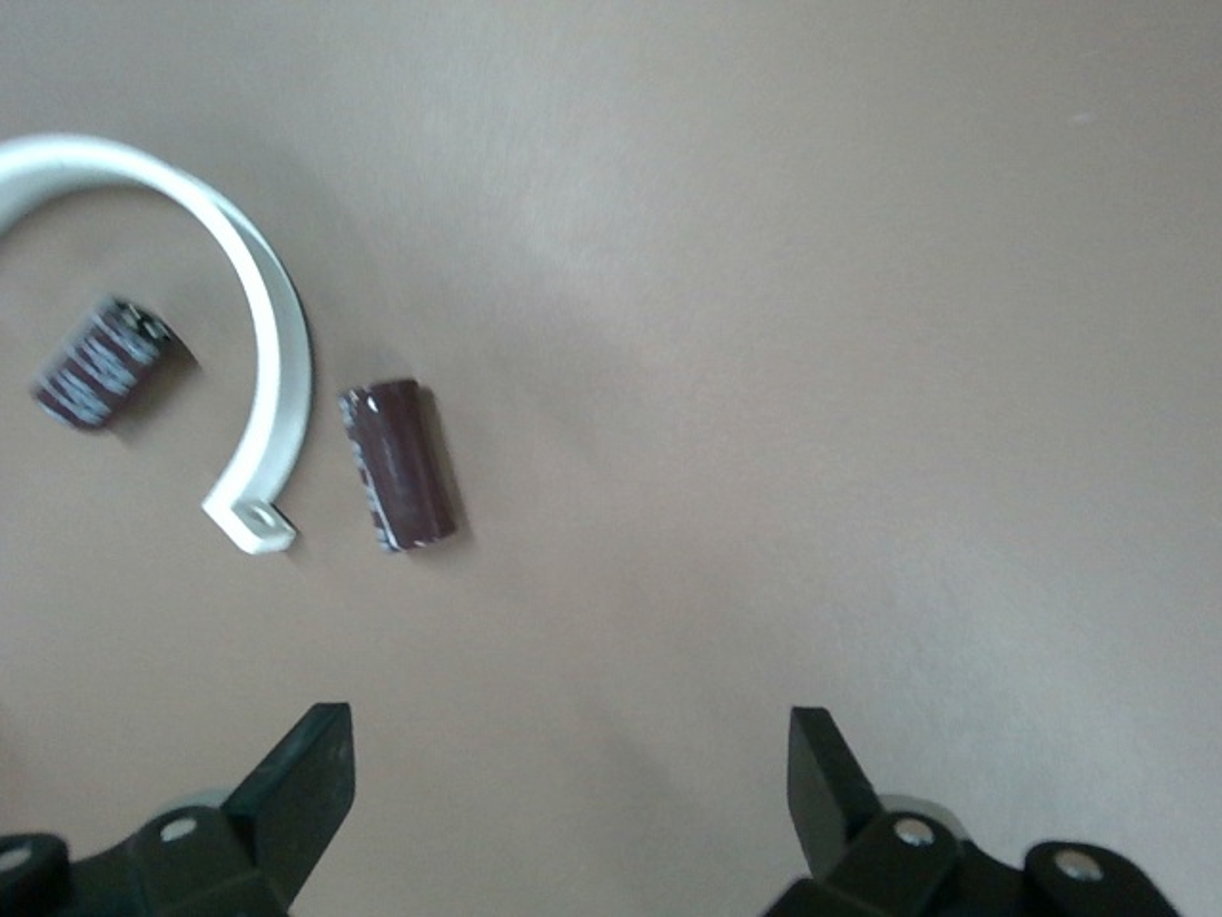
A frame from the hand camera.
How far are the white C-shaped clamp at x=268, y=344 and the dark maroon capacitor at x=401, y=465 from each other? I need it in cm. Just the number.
6.6

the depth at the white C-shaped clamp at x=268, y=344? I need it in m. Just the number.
0.270

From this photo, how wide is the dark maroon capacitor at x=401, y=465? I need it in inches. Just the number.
1.2

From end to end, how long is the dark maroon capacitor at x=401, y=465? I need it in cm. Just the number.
6.2

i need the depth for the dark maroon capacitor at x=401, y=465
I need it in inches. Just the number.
10.7

